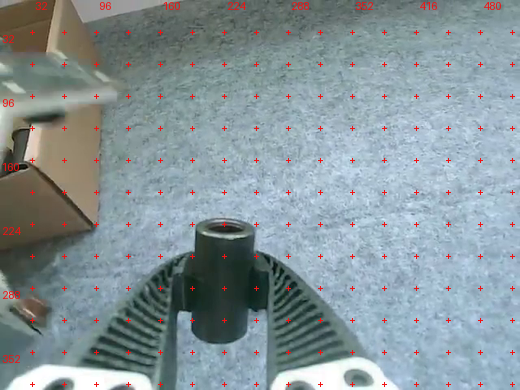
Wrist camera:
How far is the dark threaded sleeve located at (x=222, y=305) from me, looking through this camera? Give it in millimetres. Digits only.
112
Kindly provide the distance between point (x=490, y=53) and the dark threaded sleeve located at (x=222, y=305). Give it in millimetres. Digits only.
289
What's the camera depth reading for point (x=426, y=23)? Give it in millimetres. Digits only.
314
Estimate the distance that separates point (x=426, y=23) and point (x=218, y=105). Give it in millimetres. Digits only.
190
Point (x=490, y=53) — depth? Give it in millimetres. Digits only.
282
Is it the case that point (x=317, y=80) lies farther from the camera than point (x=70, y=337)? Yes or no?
yes
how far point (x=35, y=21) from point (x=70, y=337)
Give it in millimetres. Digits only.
252
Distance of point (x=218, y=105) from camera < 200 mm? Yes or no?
no
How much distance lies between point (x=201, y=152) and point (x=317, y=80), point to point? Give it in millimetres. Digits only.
110
